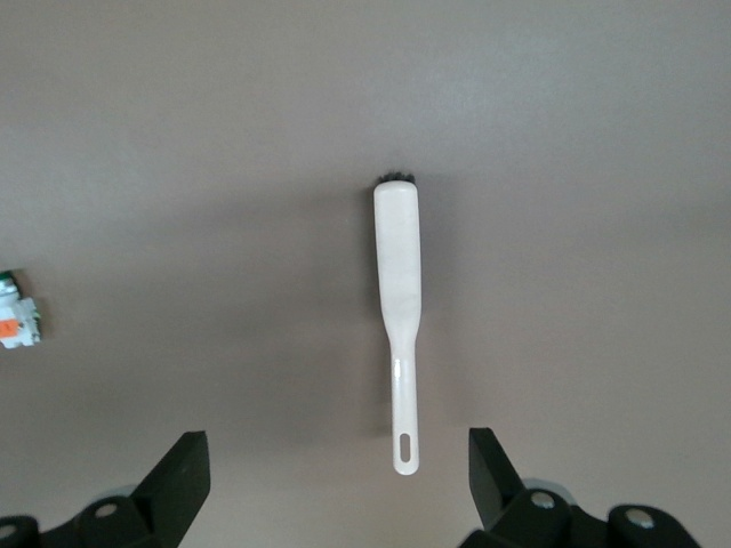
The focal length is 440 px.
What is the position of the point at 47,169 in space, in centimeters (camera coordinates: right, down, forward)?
(-32.5, -10.8, 44.3)

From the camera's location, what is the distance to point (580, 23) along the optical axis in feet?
1.243

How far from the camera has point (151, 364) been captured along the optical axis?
19.75 inches

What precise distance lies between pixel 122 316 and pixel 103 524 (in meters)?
0.442

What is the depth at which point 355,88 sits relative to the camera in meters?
0.405

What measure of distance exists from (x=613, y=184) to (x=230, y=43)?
38.0 cm

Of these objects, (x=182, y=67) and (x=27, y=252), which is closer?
(x=182, y=67)

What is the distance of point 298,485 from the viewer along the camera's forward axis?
21.23 inches

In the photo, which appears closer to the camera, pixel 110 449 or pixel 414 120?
pixel 414 120

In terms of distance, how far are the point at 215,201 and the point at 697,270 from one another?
1.594ft

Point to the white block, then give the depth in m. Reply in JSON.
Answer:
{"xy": [16, 324], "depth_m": 0.471}

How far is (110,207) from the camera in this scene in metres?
0.451

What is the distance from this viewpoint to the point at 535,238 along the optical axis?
436 mm

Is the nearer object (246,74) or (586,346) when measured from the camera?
(246,74)

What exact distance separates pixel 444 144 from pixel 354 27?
13.1cm

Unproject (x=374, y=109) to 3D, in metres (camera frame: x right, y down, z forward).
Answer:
(0.005, -0.155, 0.409)

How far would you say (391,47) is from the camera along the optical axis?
393 millimetres

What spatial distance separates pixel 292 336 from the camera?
0.482 metres
